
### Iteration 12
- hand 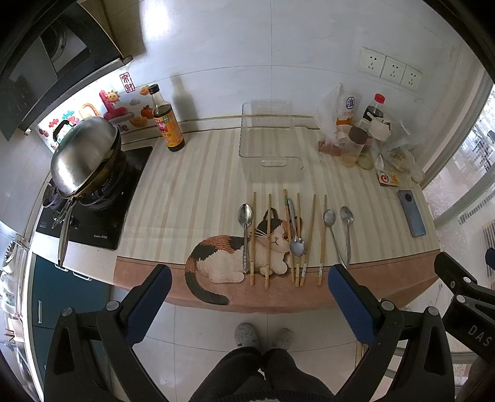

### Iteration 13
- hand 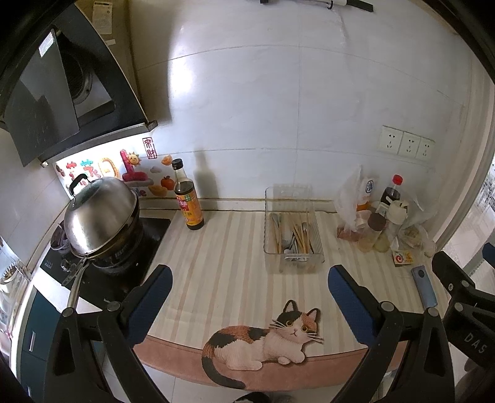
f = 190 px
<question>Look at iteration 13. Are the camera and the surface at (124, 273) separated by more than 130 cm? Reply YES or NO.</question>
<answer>NO.</answer>
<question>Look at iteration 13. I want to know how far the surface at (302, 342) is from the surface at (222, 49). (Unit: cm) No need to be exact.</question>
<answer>77 cm.</answer>
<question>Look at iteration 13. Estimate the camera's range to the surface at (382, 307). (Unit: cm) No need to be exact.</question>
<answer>6 cm.</answer>
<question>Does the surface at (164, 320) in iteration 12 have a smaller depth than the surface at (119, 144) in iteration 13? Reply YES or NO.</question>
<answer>NO.</answer>
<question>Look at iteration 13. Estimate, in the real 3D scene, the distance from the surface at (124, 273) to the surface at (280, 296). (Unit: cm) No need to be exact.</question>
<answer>52 cm.</answer>
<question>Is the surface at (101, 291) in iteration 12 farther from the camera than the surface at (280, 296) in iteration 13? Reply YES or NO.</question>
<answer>YES.</answer>
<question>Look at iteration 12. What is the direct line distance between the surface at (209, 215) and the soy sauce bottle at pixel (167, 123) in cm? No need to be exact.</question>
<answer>34 cm.</answer>
